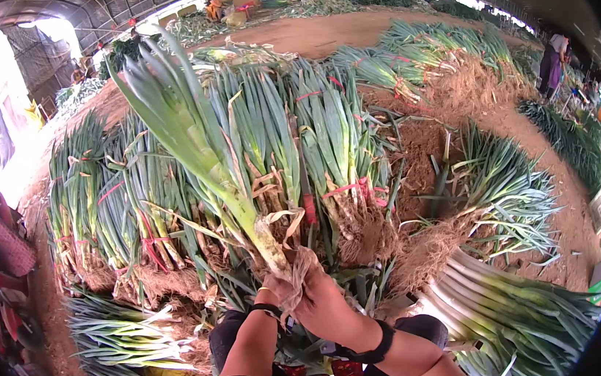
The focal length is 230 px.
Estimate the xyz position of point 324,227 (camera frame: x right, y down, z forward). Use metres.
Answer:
(0.089, 0.146, 0.827)

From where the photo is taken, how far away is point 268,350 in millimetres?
340

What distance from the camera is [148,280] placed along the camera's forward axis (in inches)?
26.40

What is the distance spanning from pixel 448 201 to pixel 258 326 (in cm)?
107.8

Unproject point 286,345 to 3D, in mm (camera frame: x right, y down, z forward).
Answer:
(-41, 556, 651)

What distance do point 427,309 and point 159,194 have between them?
3.411 feet

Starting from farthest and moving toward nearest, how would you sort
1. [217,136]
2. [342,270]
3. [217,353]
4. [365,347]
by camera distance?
[342,270]
[217,353]
[217,136]
[365,347]

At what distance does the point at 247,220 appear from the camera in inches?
9.35

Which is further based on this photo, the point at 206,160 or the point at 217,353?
the point at 217,353

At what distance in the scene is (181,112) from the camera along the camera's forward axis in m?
0.28

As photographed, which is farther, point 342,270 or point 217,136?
point 342,270

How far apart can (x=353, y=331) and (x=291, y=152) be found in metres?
0.70

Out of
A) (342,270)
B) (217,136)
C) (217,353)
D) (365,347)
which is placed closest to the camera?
(365,347)

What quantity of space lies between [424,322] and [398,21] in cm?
257.2

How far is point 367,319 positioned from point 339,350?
0.212ft

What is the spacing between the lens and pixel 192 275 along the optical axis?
0.77 metres

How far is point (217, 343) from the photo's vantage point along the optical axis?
1.196 ft

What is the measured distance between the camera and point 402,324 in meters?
0.38

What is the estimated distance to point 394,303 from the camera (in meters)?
0.59

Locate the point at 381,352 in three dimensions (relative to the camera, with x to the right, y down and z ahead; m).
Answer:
(0.106, 0.212, 0.218)

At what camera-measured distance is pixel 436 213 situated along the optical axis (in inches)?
38.75

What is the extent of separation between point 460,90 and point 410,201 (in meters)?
1.19
